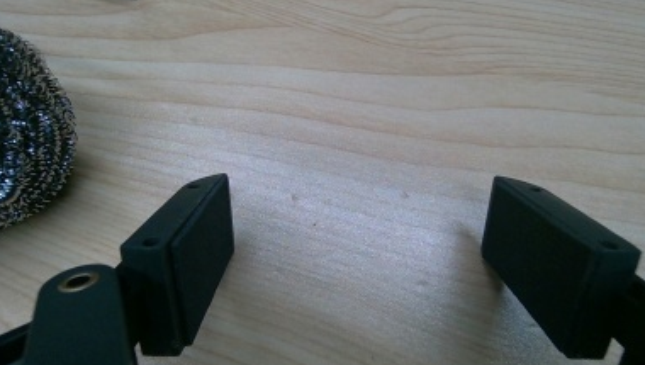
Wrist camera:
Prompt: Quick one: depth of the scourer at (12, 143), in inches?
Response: Somewhere near 3.6 inches.

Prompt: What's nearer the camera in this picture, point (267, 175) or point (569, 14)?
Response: It looks like point (267, 175) is nearer.

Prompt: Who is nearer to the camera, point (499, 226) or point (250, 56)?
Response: It looks like point (499, 226) is nearer.

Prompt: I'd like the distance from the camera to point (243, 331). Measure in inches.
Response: Estimated at 3.7 inches.

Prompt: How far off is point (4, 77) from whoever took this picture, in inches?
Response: It's about 3.5 inches away.

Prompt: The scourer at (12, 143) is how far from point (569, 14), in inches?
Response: Straight line: 7.8 inches.

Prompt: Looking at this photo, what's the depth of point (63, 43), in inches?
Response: Approximately 5.7 inches.

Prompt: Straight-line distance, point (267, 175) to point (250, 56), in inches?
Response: They're about 2.1 inches apart.

